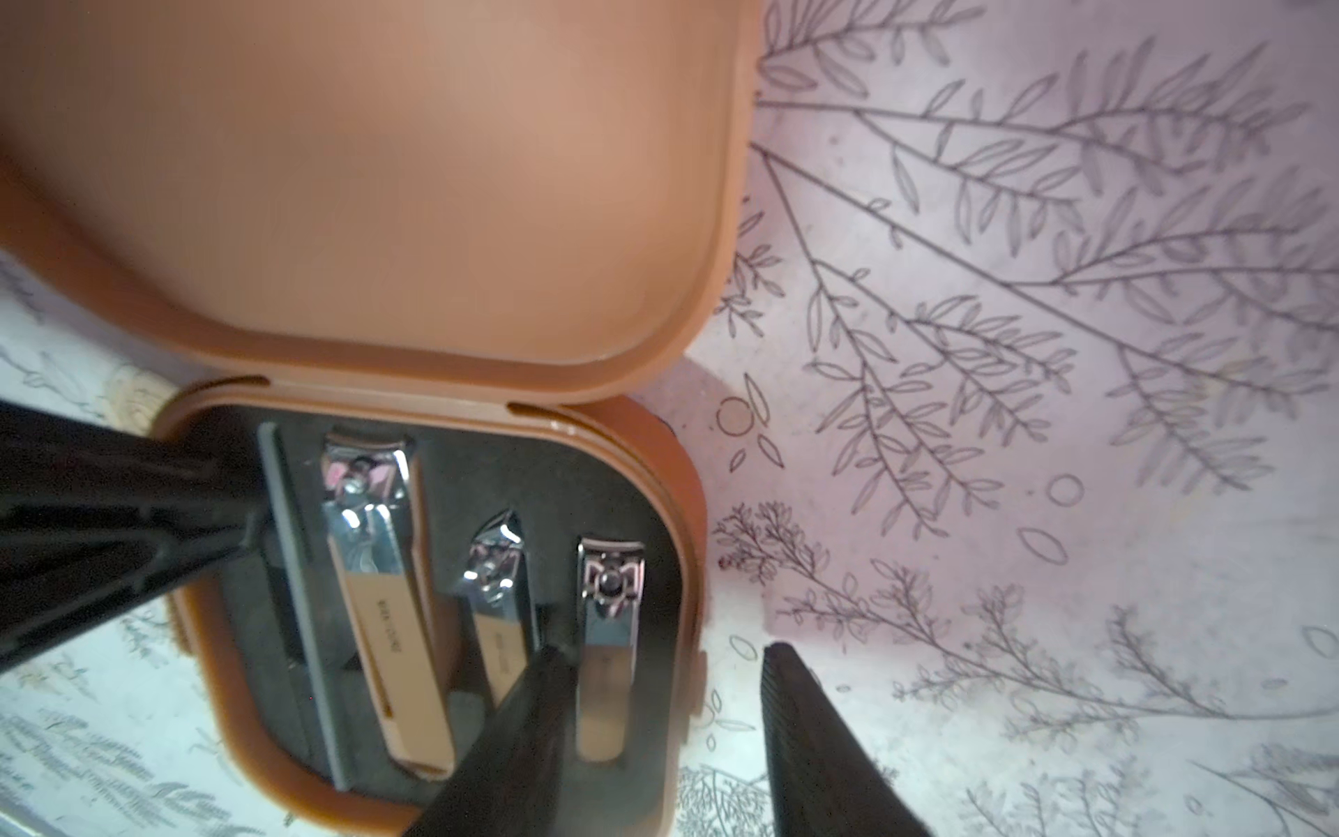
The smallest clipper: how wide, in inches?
0.4 inches
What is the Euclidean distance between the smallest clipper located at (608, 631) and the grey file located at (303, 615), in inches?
2.6 inches
